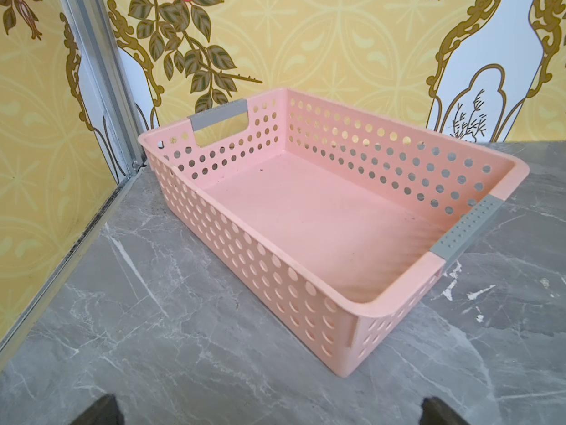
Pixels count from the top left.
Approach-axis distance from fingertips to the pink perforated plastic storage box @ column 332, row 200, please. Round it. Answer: Looks like 0.28 metres.
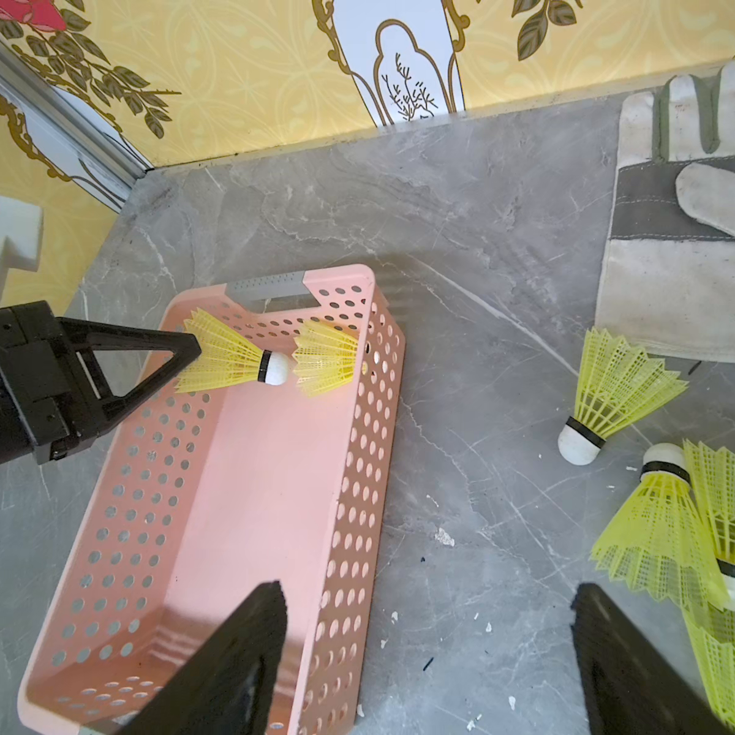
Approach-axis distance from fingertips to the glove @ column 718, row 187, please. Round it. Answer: Looks like 0.28 metres.
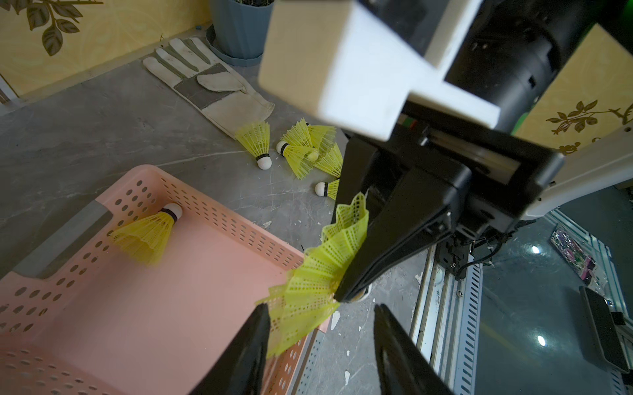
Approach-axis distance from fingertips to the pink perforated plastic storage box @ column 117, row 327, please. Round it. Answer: Looks like 0.11 metres.
